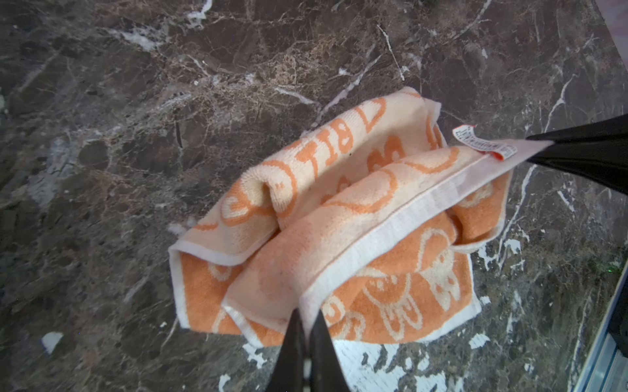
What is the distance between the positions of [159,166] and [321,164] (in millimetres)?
108

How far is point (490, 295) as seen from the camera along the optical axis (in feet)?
0.758

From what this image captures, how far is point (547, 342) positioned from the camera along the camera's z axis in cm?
25.3

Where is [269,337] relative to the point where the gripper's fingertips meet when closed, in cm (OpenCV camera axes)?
(-2.1, 2.9, 3.7)

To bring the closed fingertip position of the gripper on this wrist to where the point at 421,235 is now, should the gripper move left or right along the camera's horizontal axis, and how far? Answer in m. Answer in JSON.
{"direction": "right", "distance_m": 0.082}

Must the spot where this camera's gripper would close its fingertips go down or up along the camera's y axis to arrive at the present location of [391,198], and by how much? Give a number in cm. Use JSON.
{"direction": "up", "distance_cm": 4.9}

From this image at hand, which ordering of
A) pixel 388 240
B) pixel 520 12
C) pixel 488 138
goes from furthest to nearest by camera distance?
pixel 520 12 → pixel 488 138 → pixel 388 240

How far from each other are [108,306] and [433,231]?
220 millimetres

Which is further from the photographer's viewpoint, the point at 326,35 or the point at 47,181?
the point at 326,35

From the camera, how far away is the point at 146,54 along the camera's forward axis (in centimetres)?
15.1

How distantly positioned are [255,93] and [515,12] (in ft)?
1.167

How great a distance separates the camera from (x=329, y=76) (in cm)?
19.2

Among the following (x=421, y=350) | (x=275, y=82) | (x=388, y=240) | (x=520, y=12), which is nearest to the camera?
(x=388, y=240)

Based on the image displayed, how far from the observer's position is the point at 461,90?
0.240 m

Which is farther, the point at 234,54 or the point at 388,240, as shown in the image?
the point at 234,54

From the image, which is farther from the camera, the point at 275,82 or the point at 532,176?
the point at 532,176

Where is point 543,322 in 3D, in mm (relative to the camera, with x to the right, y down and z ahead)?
(275, 137, 253)

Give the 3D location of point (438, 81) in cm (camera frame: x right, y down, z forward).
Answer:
(14.1, -11.2, 23.1)

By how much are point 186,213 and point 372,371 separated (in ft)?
0.622

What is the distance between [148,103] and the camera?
5.86 inches

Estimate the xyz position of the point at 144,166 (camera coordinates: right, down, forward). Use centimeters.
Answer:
(-10.6, -1.8, 14.5)

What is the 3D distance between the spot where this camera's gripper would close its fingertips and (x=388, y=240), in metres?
0.055

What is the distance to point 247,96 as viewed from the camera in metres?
0.169

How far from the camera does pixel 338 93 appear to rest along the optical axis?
0.193 metres

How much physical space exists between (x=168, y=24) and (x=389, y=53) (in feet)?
0.620

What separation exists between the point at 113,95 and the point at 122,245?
0.091 meters

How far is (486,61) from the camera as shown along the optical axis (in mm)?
256
